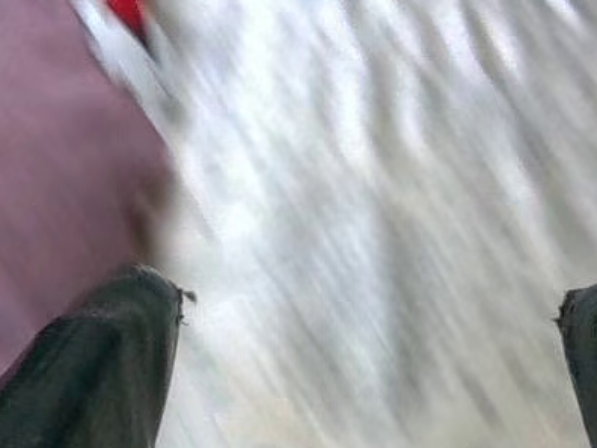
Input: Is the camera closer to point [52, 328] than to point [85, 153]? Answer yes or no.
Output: yes
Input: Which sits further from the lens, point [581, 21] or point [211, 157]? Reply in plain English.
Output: That's point [581, 21].
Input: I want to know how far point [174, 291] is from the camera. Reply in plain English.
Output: The depth is 103 mm.
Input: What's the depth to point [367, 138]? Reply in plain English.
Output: Point [367, 138] sits about 259 mm away.
